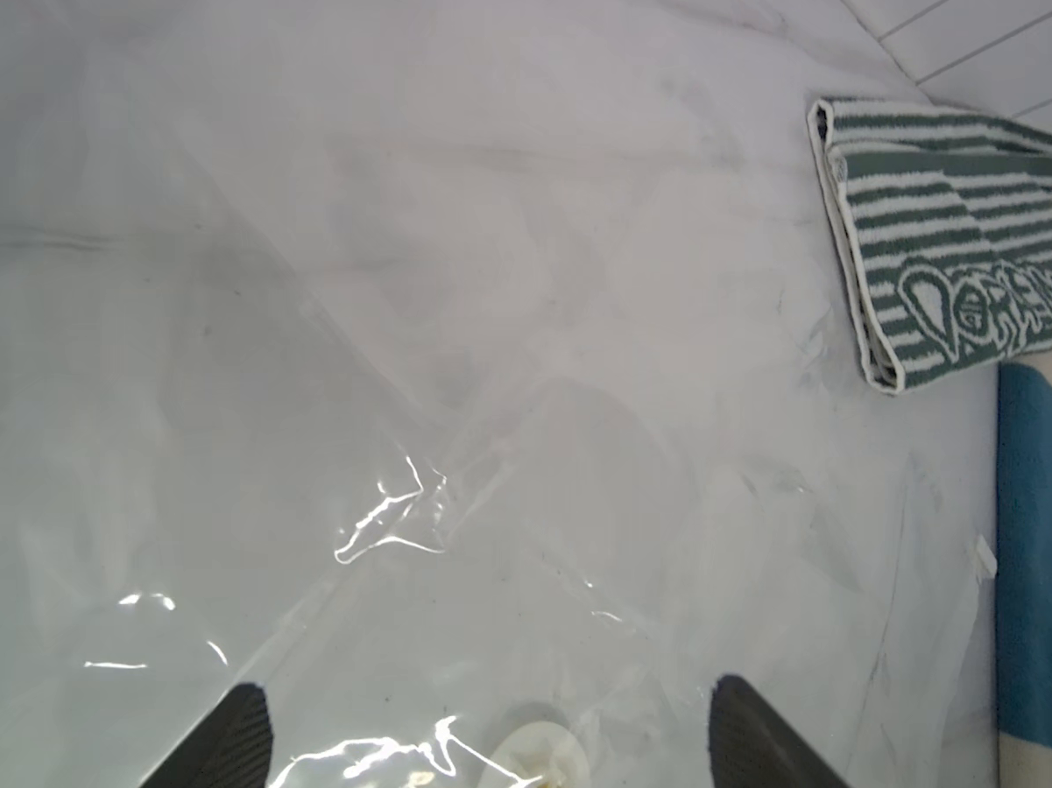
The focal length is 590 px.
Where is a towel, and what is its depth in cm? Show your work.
Position in the image: (970, 287)
Edge pixels: (944, 108), (999, 359)
Span in the image = √((999 − 944)² + (359 − 108)²) = 257 px
Real span ≈ 18.6 cm
Distance from the camera = focal length × real span ÷ span in the image = 590 × 18.6 ÷ 257 = 42.7 cm
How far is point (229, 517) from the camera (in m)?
0.195
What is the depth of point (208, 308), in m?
0.200
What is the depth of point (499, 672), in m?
0.236
